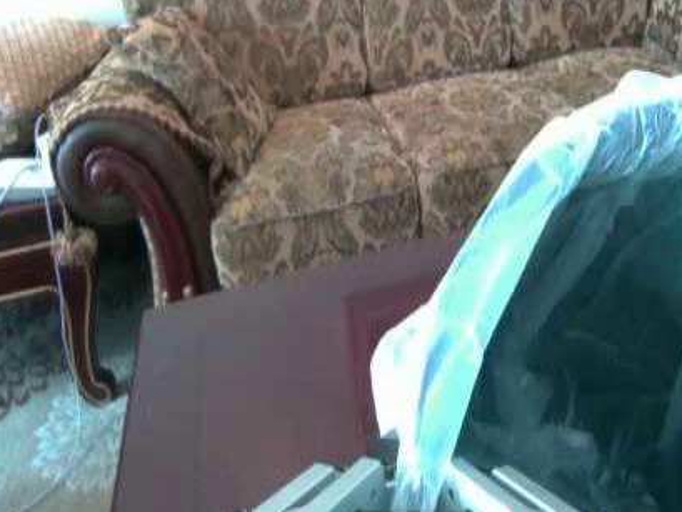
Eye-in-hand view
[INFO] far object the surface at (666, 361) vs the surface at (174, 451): The surface at (174, 451).
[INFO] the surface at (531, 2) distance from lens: 1.9 m.
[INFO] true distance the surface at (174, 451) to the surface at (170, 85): 0.9 m.
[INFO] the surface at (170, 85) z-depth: 1.4 m.
